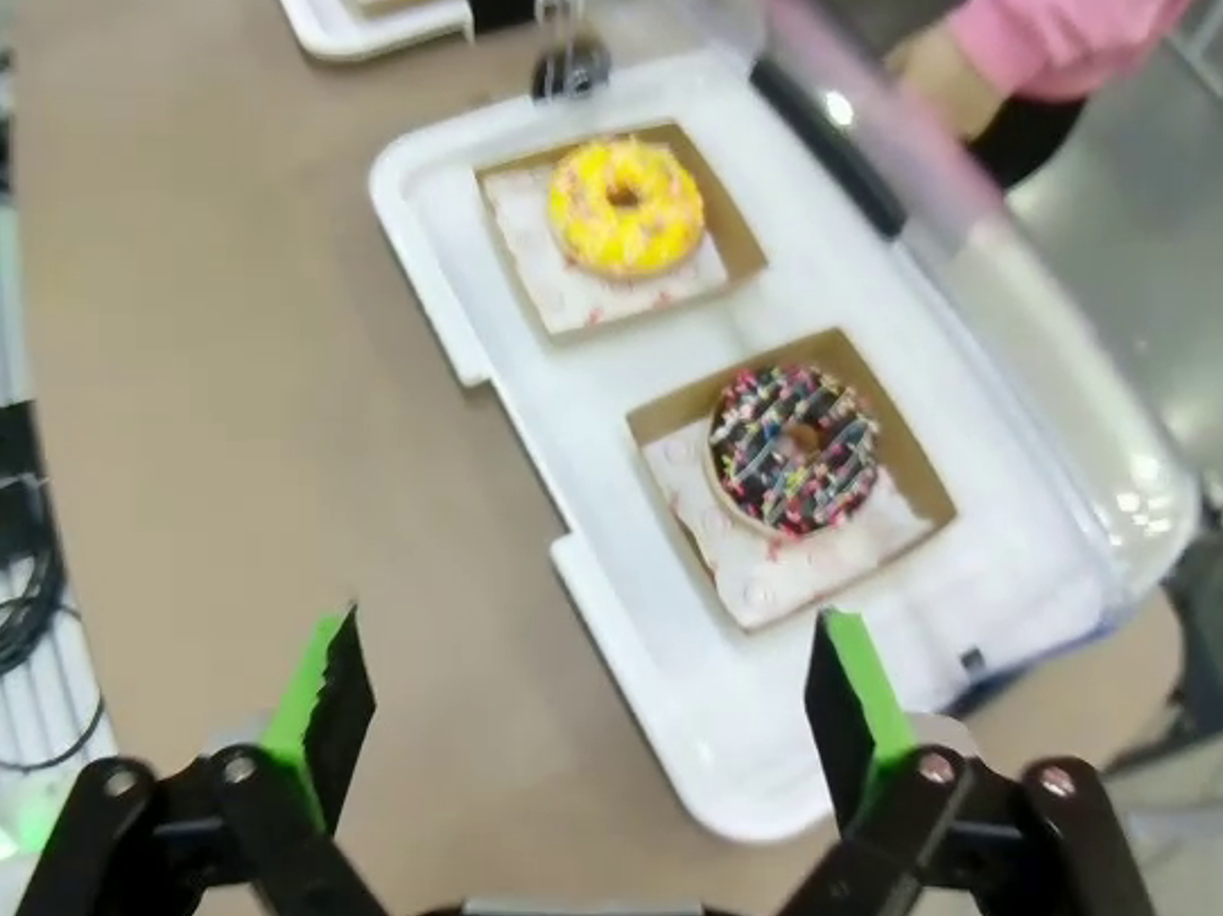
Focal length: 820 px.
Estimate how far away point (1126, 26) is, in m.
0.447
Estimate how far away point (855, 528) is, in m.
0.426
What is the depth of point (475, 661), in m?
0.397
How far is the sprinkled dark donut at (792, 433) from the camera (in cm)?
43.9
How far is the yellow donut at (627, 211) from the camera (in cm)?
50.0
